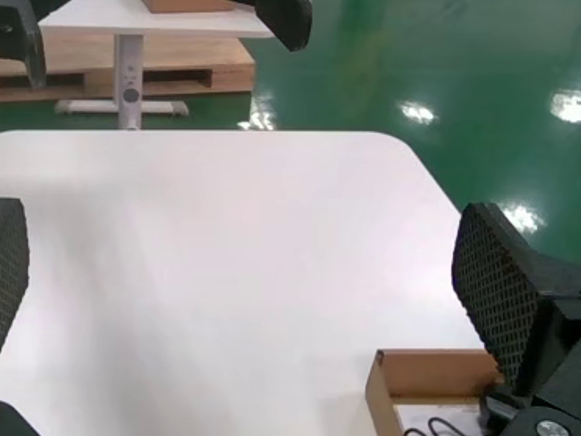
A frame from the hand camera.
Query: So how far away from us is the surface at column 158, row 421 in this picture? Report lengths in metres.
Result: 0.539m
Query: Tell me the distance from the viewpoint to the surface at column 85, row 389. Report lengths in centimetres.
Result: 55.3cm
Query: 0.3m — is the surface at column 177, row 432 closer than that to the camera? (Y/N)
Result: N
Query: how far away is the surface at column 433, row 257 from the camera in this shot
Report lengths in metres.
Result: 0.747m
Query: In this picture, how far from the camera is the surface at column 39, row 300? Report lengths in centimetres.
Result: 63.0cm
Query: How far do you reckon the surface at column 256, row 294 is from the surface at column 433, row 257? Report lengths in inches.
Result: 7.9in
